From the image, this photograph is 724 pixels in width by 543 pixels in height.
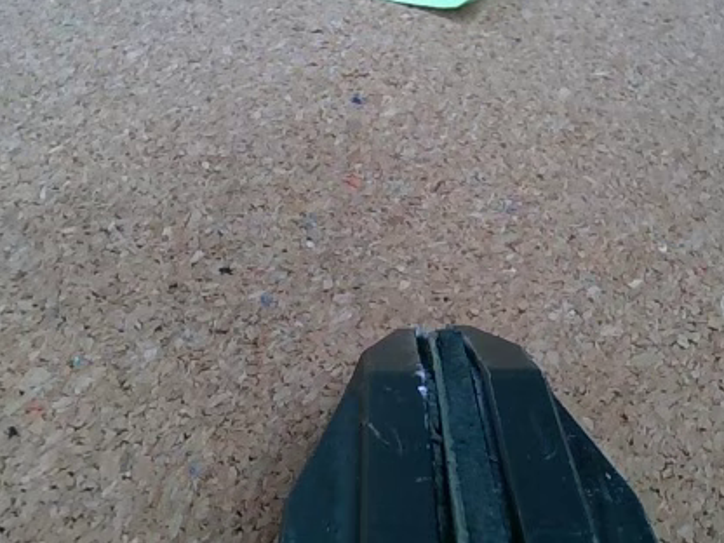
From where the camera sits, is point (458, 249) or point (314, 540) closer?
point (314, 540)

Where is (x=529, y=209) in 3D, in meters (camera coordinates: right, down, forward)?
(0.033, -0.012, 0.135)

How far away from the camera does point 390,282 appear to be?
0.392ft

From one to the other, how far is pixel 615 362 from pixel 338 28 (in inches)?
4.40

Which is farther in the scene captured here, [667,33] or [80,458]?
[667,33]

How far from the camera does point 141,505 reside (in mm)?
90

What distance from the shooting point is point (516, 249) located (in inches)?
5.01

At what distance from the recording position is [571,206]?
13.7cm

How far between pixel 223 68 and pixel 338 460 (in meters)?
0.114

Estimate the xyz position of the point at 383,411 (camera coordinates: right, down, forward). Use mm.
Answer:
(2, 16, 75)

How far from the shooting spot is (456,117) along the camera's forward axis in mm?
154

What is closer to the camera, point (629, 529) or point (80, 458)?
point (629, 529)

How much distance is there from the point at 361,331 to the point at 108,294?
4.2 centimetres

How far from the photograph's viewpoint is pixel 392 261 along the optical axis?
12.3cm

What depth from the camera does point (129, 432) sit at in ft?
0.317

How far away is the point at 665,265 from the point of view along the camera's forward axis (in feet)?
0.418

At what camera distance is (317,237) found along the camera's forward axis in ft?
0.412

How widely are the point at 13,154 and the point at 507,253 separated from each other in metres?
0.097

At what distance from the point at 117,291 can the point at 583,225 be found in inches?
3.41

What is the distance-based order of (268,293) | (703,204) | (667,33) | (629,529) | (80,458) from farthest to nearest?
(667,33), (703,204), (268,293), (80,458), (629,529)

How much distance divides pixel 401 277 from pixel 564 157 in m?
0.052

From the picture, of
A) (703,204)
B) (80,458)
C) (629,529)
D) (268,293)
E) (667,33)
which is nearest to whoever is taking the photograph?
(629,529)

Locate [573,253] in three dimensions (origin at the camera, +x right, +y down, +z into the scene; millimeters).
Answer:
(39, -3, 128)
